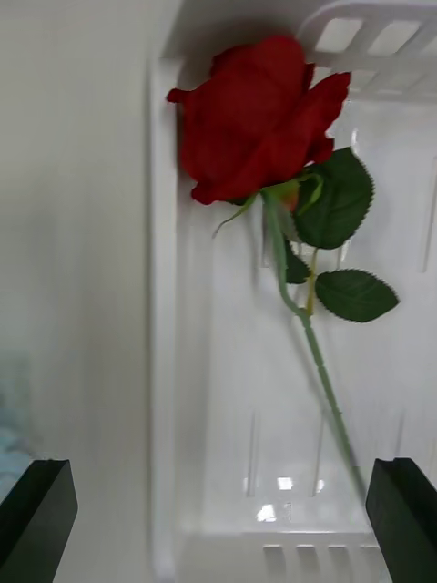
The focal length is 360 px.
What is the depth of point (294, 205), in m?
0.180
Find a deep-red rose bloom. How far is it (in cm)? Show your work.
Location: (252, 118)
Edges: (183, 141), (348, 86)
Apparent span = sqrt((348 - 183)**2 + (141 - 86)**2) = 174 px
True span ~ 8.0 cm
Distance from the camera = focal length * true span / apparent span = 360 * 8.0 / 174 = 16.6 cm
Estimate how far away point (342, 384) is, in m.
0.258
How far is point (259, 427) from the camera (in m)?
0.266
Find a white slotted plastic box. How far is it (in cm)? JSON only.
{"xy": [245, 456], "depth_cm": 27.1}
